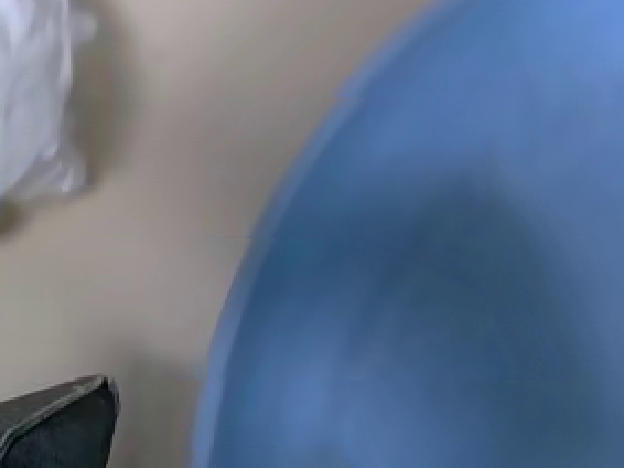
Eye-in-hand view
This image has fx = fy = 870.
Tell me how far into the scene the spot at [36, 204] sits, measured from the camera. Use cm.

Approximately 12.7 cm.

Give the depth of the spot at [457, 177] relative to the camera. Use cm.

Approximately 12.8 cm.

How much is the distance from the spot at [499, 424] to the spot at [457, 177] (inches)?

Approximately 1.4 in.

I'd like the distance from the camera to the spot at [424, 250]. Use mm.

Approximately 124 mm.

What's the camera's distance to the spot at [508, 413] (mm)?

Approximately 117 mm.

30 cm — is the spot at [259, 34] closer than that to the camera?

Yes.

